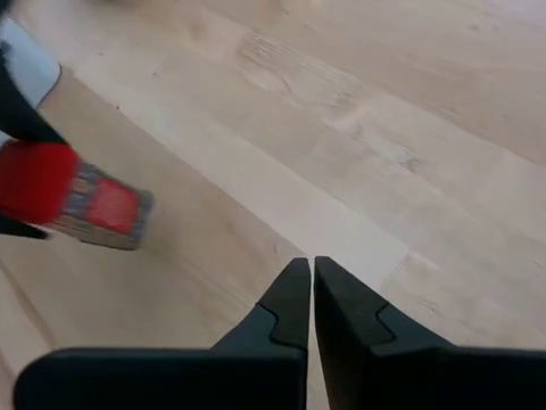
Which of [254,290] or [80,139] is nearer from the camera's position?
[254,290]

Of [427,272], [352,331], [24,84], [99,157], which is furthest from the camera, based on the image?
[24,84]

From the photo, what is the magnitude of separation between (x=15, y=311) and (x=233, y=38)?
328 mm

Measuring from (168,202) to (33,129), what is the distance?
0.420 ft

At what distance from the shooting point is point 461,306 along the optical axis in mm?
230

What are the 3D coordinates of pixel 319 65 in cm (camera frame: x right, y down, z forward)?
(4.0, -12.0, 31.9)

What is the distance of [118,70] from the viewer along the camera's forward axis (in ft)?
1.30

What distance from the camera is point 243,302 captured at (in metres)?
0.27

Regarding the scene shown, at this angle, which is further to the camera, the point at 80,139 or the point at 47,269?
the point at 80,139

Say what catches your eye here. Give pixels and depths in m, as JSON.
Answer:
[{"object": "red box", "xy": [67, 196], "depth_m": 0.203}]

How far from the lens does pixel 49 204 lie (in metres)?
0.20

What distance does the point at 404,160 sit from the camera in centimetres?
27.0

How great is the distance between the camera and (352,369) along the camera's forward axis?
66 millimetres

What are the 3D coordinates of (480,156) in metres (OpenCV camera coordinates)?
(0.144, -0.033, 0.255)

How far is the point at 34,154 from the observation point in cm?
21.2

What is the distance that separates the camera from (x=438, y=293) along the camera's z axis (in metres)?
0.24

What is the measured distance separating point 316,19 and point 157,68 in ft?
0.55

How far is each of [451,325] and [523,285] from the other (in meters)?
0.05
